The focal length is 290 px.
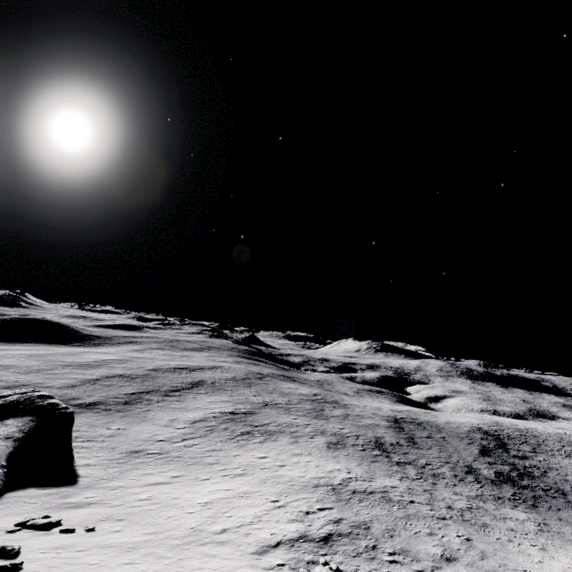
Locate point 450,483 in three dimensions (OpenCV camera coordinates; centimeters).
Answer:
(1876, 2265, 3272)

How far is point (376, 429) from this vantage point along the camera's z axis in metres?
49.0

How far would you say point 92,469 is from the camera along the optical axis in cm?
2609

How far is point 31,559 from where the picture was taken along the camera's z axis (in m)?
11.7

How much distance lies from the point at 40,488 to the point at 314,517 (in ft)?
65.7

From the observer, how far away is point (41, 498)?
19.3 m

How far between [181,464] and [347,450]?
67.6 ft

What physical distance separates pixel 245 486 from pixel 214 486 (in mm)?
2418

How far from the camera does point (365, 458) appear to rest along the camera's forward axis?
1395 inches

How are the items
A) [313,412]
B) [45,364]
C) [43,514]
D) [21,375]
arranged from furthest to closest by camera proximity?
1. [45,364]
2. [21,375]
3. [313,412]
4. [43,514]

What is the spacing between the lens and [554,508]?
3181cm

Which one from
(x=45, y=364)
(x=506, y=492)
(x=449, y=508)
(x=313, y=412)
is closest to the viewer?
(x=449, y=508)

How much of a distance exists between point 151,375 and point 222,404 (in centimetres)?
2620

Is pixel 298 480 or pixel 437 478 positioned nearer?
pixel 298 480

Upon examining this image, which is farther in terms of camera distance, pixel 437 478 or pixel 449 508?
pixel 437 478

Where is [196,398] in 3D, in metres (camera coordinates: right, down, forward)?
(-17.56, 21.93, 55.91)

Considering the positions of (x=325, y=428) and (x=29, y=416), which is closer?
(x=29, y=416)

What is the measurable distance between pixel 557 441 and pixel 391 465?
4881 centimetres

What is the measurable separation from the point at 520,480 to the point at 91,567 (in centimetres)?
4898

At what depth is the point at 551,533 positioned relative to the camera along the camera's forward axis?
25.2 metres

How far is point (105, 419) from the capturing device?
41594 mm

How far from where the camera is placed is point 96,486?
2191 centimetres

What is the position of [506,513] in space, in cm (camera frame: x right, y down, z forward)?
(2127, 2196, 2761)
